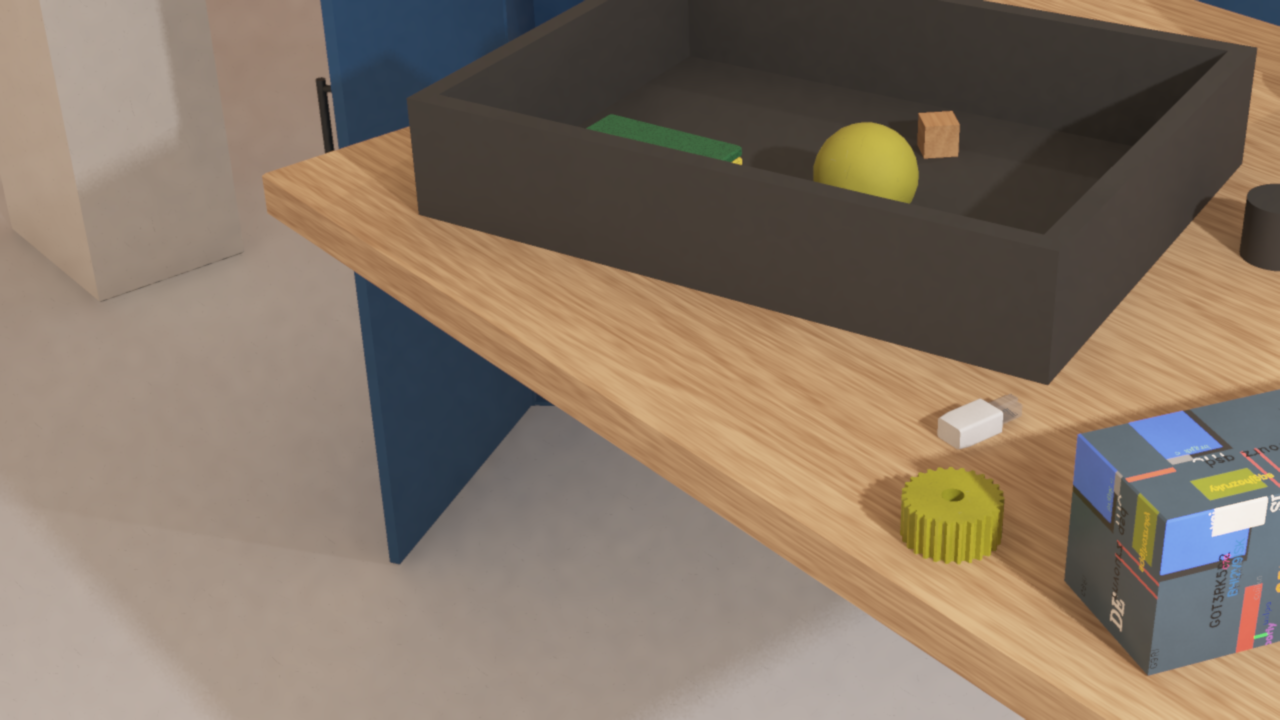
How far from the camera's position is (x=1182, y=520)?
740mm

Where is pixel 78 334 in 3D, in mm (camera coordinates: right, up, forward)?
(-839, 38, 2911)

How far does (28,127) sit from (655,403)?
225.1cm

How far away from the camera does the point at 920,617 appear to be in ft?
2.728

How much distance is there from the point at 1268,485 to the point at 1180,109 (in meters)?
0.371

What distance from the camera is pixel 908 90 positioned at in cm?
127.5

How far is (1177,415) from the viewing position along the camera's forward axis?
2.630 ft

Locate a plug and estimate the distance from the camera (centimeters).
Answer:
[977, 421], 92.1 centimeters

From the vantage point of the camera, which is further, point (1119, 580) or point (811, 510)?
point (811, 510)

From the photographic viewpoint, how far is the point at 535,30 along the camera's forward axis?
1.213m

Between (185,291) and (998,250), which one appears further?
(185,291)

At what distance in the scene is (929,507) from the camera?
846 mm

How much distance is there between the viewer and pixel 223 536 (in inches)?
96.24

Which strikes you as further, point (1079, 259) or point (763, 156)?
point (763, 156)

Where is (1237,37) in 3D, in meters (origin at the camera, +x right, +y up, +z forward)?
(0.418, 0.226, 1.362)

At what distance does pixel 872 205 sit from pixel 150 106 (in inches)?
84.12

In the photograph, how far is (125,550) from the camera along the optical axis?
242.6 cm

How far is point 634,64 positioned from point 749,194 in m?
0.310
